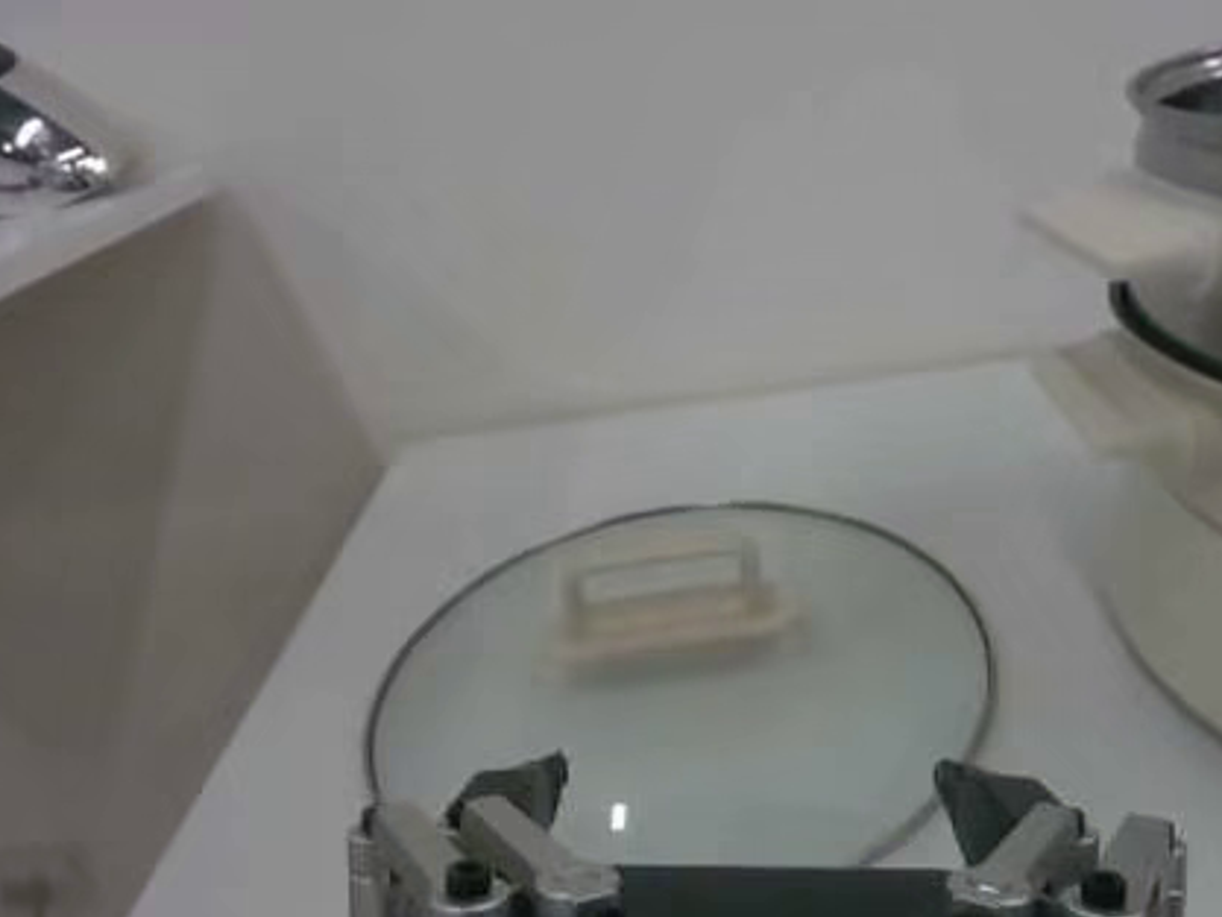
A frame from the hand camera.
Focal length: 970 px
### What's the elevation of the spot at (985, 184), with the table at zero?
Relative to the table, the height of the spot at (985, 184) is 4.7 inches.

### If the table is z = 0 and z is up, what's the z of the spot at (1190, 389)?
Measured up from the table, the spot at (1190, 389) is at 5.6 inches.

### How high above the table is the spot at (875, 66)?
The spot at (875, 66) is 7.8 inches above the table.

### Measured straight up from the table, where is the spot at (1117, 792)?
Relative to the table, the height of the spot at (1117, 792) is 0.0 inches.

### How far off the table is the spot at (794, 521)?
Measured up from the table, the spot at (794, 521) is at 0.0 inches.

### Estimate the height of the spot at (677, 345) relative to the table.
Measured up from the table, the spot at (677, 345) is at 1.5 inches.

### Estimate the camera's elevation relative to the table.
The lens's height over the table is 11.2 inches.

